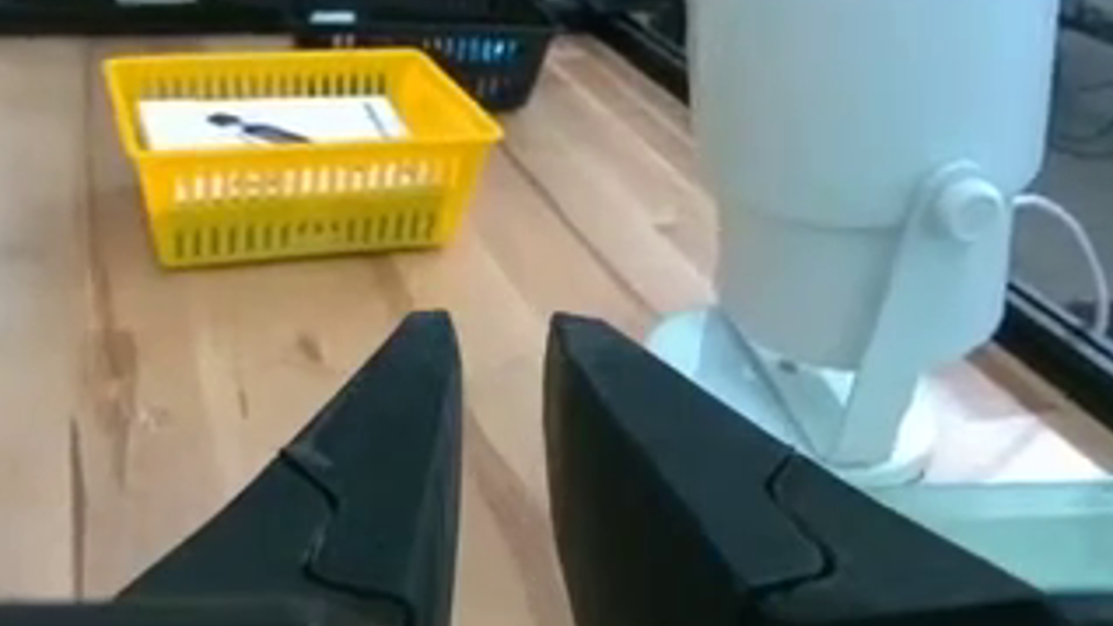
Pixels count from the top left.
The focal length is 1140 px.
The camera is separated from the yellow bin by 45.0 cm.
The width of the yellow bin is 14.3 cm.
